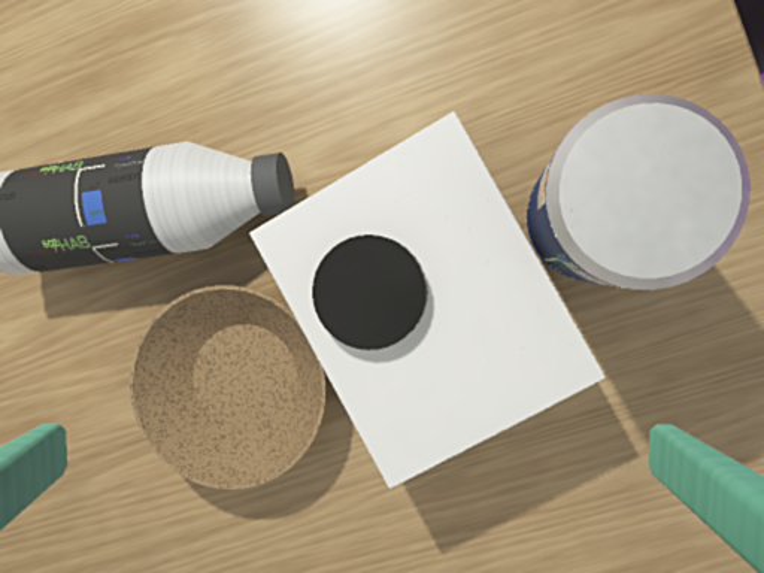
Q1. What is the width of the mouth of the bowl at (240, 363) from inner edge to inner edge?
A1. approximately 10 centimetres

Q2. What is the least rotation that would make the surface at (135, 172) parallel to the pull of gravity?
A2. approximately 64 deg

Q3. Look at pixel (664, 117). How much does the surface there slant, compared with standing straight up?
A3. approximately 90 deg

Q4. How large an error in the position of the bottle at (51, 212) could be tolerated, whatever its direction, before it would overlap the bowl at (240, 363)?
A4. approximately 2 centimetres

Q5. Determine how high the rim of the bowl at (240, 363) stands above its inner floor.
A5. approximately 3 centimetres

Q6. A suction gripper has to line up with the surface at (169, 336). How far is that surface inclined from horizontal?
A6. approximately 54 deg

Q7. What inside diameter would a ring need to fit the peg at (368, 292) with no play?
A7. approximately 5 centimetres

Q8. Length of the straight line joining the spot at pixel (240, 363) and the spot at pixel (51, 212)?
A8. approximately 12 centimetres

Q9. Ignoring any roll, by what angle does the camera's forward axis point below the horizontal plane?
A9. approximately 81 deg

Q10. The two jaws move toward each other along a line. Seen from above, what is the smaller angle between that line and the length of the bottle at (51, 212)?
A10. approximately 8 deg

